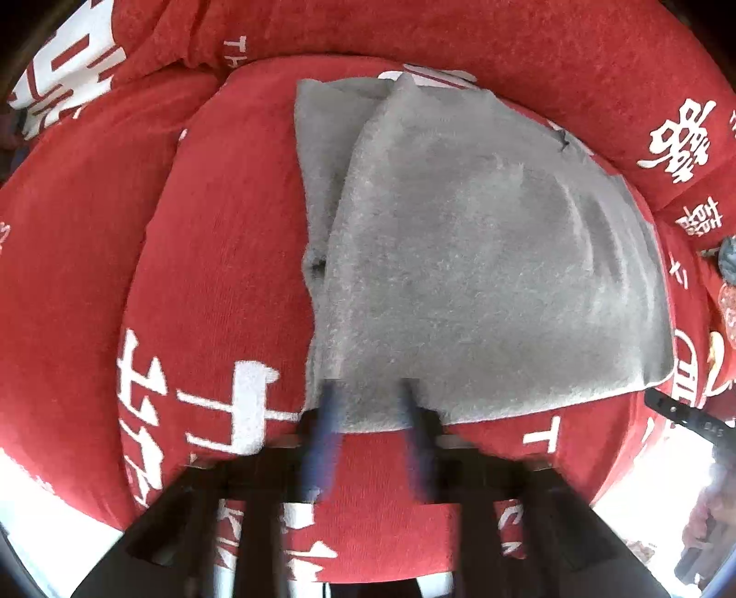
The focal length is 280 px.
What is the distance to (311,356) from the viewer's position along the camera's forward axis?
5.77 inches

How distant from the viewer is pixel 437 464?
0.07 meters

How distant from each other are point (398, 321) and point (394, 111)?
0.16 meters

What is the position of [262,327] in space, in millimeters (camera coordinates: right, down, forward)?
(-61, 9, 154)

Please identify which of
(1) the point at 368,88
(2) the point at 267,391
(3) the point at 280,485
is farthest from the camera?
(1) the point at 368,88

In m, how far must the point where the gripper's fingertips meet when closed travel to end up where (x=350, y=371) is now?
0.02

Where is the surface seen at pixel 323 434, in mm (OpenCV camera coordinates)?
(-15, 41, 89)

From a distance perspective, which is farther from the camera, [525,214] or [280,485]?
[525,214]

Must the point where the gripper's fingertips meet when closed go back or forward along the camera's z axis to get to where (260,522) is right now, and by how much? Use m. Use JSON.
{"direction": "back", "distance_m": 0.081}

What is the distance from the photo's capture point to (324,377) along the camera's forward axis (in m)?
0.14

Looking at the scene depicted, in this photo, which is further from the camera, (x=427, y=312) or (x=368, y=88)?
(x=368, y=88)

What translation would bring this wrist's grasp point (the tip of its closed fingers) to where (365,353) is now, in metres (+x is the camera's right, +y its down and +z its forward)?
(-0.002, -0.014, 0.015)

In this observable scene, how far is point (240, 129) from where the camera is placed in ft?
0.59

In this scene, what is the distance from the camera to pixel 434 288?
6.06 inches

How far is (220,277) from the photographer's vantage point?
15.7 cm

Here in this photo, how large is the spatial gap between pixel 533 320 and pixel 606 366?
3.15 inches

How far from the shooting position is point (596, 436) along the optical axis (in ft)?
0.59

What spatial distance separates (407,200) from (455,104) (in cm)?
14.0

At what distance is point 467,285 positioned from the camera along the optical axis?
155 mm

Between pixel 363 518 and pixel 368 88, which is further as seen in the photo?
pixel 368 88

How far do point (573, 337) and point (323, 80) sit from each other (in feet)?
0.98

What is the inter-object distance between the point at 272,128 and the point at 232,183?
0.06 metres

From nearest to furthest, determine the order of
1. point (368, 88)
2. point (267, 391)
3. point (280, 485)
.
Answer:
point (280, 485) < point (267, 391) < point (368, 88)

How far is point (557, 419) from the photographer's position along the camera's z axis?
0.568 feet

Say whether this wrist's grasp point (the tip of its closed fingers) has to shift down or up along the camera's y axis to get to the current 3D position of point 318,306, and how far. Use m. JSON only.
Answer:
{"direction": "up", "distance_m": 0.038}

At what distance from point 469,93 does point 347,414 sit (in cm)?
29.3

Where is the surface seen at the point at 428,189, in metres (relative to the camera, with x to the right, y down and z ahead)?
(0.038, -0.079, 0.167)
